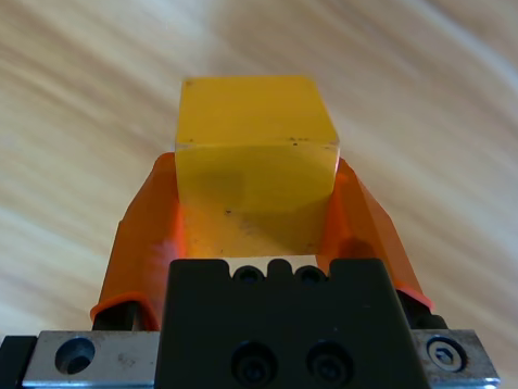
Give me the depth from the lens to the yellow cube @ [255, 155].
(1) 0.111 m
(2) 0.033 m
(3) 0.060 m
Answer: (1)
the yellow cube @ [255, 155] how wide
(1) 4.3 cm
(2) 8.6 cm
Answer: (1)
